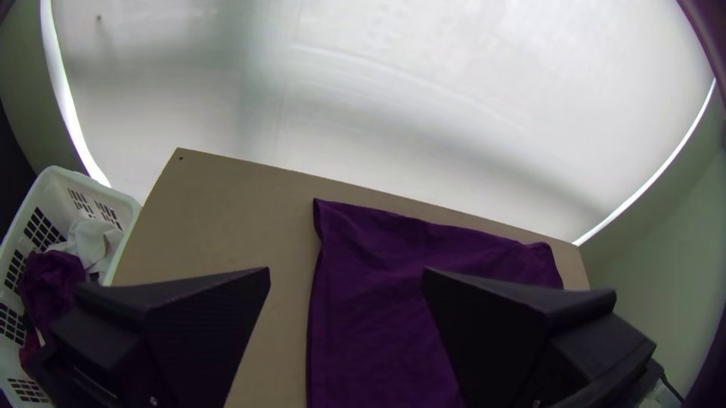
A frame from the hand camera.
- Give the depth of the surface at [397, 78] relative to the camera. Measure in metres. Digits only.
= 0.386
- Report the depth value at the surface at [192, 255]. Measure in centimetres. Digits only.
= 33.2
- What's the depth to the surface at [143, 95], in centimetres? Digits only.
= 37.2
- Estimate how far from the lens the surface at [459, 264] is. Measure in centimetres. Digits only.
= 43.5
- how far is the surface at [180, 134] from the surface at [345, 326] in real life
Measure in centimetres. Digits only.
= 50.3
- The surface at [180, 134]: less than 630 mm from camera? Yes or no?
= yes
